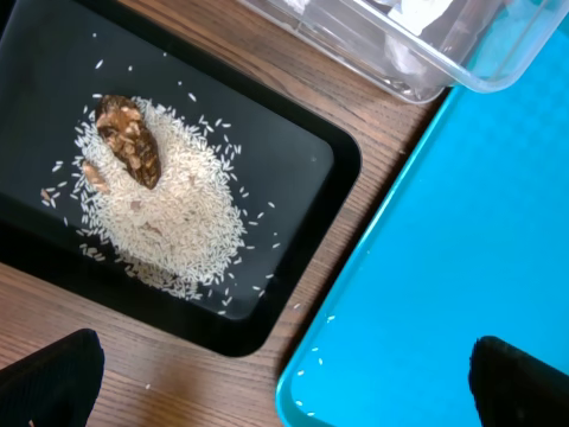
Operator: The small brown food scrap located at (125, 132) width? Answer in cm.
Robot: 2.7cm
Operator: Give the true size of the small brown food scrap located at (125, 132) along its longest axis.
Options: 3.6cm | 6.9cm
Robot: 6.9cm
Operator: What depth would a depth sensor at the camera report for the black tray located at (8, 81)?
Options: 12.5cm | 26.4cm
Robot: 26.4cm
